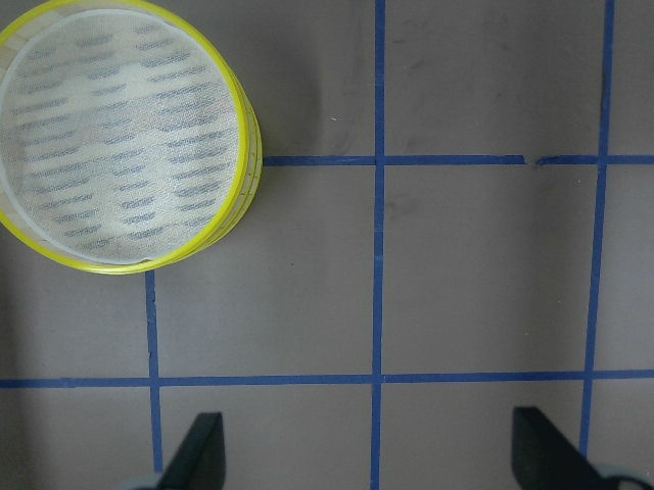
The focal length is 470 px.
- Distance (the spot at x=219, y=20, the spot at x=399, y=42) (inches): 7
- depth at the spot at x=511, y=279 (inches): 20
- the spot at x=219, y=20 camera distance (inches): 19
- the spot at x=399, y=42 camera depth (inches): 19
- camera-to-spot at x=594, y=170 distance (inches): 20
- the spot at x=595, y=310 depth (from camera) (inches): 20
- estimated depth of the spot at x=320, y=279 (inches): 20
